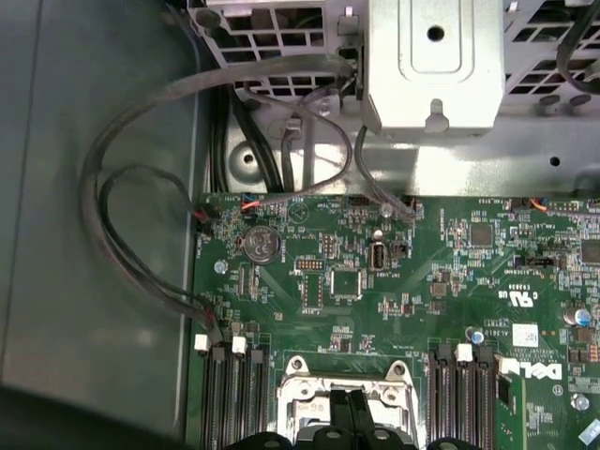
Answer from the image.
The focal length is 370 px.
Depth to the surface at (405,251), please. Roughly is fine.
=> ~20 cm
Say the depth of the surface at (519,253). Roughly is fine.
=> ~20 cm
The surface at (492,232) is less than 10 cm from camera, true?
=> No
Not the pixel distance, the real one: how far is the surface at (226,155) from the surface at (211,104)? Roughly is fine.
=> ~3 cm
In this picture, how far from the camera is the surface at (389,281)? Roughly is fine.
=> ~21 cm
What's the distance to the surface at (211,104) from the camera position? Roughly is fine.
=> ~24 cm
